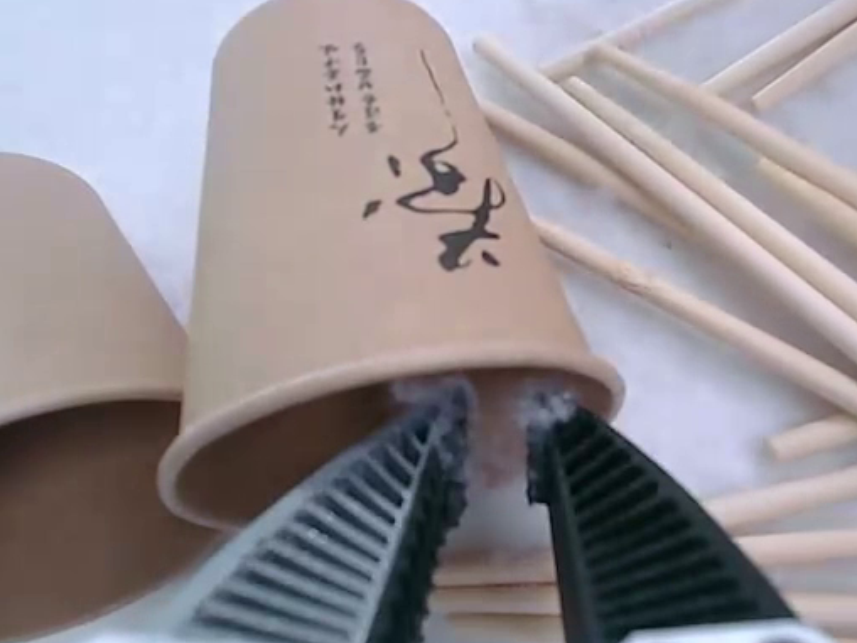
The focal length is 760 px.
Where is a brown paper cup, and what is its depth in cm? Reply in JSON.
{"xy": [76, 341], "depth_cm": 12.5}
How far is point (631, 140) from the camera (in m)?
0.149
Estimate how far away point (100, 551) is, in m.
0.153
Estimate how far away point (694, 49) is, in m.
0.152
